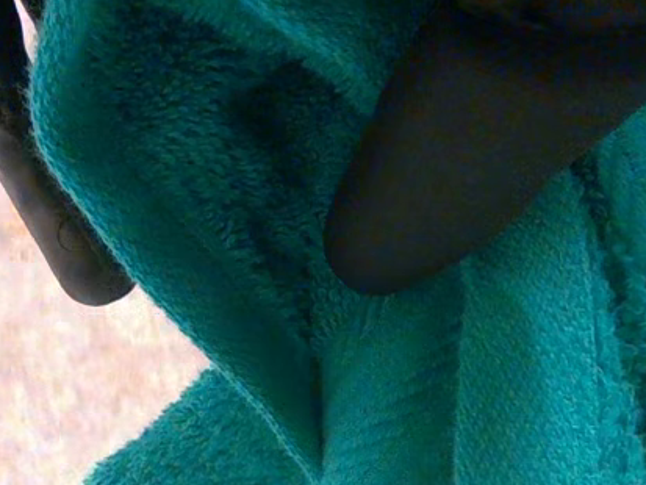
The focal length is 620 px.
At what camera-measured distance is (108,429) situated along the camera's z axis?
0.642 m

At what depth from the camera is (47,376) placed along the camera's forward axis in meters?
0.625

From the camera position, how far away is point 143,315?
67.0 cm

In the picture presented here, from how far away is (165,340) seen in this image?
26.60 inches

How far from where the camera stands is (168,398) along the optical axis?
67.0cm

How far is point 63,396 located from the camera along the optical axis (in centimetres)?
62.9

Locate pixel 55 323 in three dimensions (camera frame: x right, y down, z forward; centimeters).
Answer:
(-28.9, 8.6, 63.4)

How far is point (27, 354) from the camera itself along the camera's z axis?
62.0cm

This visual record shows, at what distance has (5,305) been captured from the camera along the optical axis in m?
0.618

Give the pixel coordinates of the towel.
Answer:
(463, 445)

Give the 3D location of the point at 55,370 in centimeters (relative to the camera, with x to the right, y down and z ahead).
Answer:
(-28.8, 13.7, 62.9)
